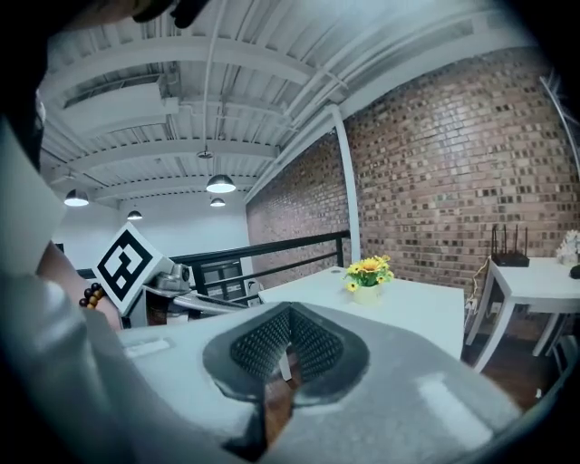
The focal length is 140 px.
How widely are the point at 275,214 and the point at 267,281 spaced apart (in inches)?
96.18

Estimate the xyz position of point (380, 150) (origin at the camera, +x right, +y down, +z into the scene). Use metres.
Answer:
(0.864, -0.829, 1.085)

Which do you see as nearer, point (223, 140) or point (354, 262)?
point (354, 262)

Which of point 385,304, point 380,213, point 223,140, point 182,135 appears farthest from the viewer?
point 223,140

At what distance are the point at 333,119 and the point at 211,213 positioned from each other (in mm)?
5556

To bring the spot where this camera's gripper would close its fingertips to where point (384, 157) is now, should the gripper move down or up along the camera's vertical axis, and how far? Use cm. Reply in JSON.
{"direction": "up", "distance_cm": 80.4}

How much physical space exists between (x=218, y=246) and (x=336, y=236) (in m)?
5.44

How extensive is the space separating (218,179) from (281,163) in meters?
1.36

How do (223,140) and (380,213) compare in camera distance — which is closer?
(380,213)

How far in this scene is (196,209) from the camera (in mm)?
4944

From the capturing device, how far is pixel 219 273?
5.83 meters

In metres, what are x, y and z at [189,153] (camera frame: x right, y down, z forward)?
(-1.862, -1.507, 1.967)

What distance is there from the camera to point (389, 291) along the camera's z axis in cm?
50.8

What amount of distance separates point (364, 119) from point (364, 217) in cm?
108.8

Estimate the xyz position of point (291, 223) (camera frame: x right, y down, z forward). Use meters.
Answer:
(-0.004, -0.246, 2.746)

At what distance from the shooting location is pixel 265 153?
105.58 inches

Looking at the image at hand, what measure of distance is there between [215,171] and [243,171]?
850mm

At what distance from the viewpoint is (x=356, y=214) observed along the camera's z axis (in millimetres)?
1319

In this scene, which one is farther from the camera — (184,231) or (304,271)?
(184,231)

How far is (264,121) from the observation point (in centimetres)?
177.6

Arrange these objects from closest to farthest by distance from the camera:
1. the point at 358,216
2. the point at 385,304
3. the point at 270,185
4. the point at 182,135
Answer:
the point at 385,304 → the point at 358,216 → the point at 182,135 → the point at 270,185

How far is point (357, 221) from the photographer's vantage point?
1.32m

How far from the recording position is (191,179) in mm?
3468

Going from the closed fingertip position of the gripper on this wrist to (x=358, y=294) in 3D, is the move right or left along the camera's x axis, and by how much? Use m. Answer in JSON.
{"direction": "right", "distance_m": 0.260}

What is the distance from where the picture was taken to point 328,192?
1.79m

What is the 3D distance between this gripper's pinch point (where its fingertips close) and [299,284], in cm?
68.4

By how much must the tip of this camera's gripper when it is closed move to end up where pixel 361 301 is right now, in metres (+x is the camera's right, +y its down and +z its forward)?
(0.271, 0.197, 0.358)
